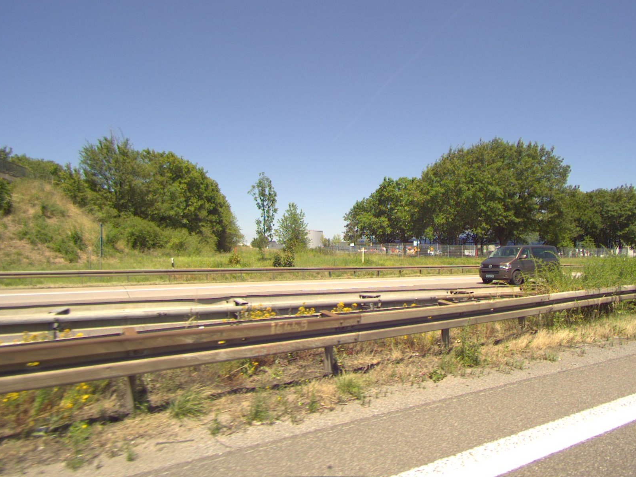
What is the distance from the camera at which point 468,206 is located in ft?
174

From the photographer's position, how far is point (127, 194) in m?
40.3

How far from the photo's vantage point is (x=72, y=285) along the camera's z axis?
18.3m

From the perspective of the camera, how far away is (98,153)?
38093 mm

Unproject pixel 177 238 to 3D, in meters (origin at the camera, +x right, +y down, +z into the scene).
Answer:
(-12.53, 0.00, 35.49)

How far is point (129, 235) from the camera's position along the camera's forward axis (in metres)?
33.0

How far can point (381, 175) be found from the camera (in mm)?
75502

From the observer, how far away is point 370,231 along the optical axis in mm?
77934

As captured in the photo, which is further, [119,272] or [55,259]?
[55,259]

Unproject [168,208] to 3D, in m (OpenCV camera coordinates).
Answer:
(-15.84, -3.04, 42.04)

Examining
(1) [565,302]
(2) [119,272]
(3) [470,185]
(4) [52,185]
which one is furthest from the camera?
(3) [470,185]

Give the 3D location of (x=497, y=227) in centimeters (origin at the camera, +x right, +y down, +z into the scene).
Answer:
(2924, -175, 6310)

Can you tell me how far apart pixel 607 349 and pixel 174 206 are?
41.0m

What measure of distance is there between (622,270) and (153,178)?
128 ft

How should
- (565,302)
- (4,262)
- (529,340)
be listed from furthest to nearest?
(4,262) → (565,302) → (529,340)

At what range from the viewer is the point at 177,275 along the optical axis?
24.3 m

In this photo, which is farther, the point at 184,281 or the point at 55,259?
the point at 55,259

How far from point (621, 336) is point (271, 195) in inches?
1058

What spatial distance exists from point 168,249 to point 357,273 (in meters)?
17.9

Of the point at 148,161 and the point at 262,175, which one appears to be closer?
the point at 262,175

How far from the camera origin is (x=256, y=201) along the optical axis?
3130 centimetres

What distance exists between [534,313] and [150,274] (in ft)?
71.5

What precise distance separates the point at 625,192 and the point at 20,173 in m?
95.7
